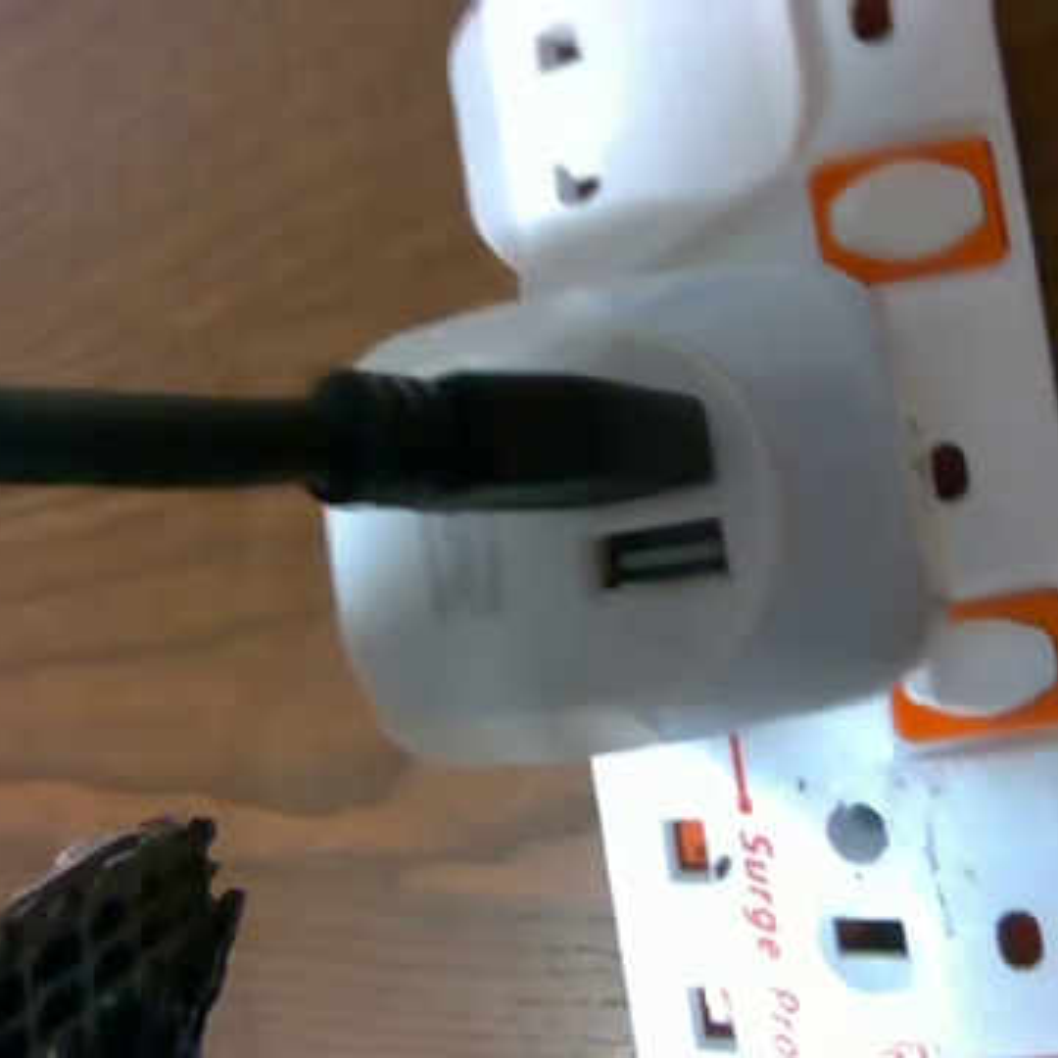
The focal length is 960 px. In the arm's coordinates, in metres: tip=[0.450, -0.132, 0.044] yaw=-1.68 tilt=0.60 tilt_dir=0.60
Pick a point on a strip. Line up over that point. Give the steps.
Strip: at (897, 880)
Going straight down, the gripper lands at: (742, 802)
Gap right in the picture ≈ 0.020 m
Gap up in the picture ≈ -0.008 m
Picture right, in the arm's axes = (cos(yaw), sin(yaw)) = (cos(-1.68), sin(-1.68)) = (-0.109, -0.994)
Picture up, in the arm's axes = (-sin(yaw), cos(yaw)) = (0.994, -0.109)
Move = gap right × picture right + gap up × picture up = 0.020 × (-0.109, -0.994) + (-0.008) × (0.994, -0.109) = (-0.010, -0.019) m
Target = tip + move = (0.450, -0.132) + (-0.010, -0.019) = (0.440, -0.151) m
Length of the move = √((-0.010)² + (-0.019)²) = 0.021 m
Lined up to begin with (within 0.02 m)? 0.021 ≥ 0.02, so no
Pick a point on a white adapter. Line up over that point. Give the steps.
White adapter: at (633, 545)
Going straight down, the gripper lands at: (742, 802)
Gap right in the picture ≈ 0.000 m
Gap up in the picture ≈ 0.032 m
Picture right, in the arm's axes = (cos(yaw), sin(yaw)) = (cos(-1.68), sin(-1.68)) = (-0.109, -0.994)
Picture up, in the arm's axes = (-sin(yaw), cos(yaw)) = (0.994, -0.109)
Move = gap right × picture right + gap up × picture up = 0.000 × (-0.109, -0.994) + 0.032 × (0.994, -0.109) = (0.032, -0.003) m
Target = tip + move = (0.450, -0.132) + (0.032, -0.003) = (0.482, -0.135) m
Length of the move = √(0.032² + (-0.003)²) = 0.032 m
Lined up to begin with (within 0.02 m)? 0.032 ≥ 0.02, so no
